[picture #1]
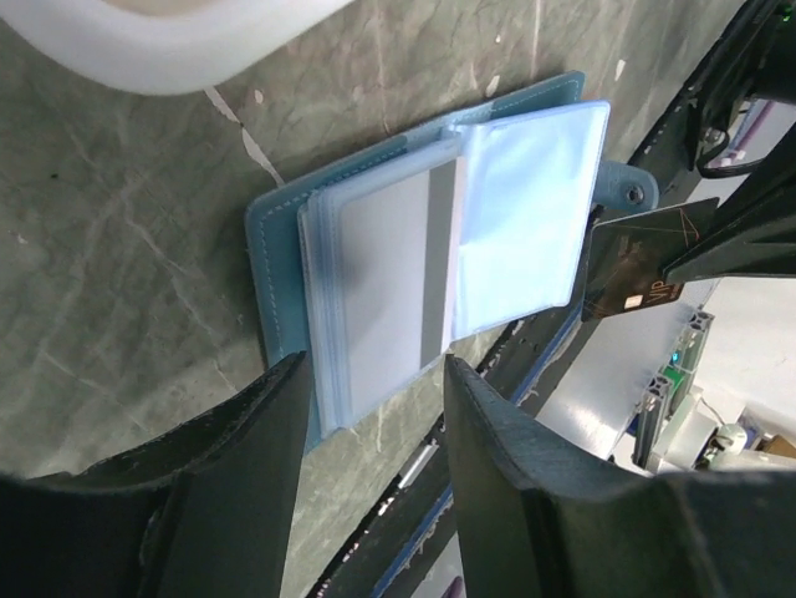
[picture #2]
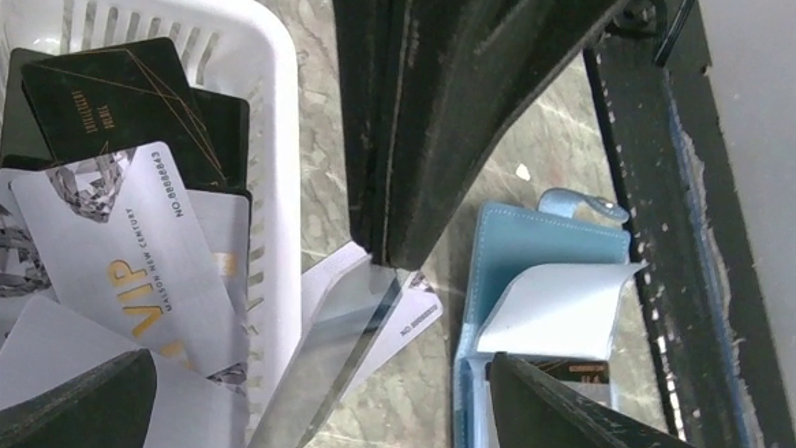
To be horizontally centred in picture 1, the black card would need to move left.
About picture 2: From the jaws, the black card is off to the left as seen in the photo.
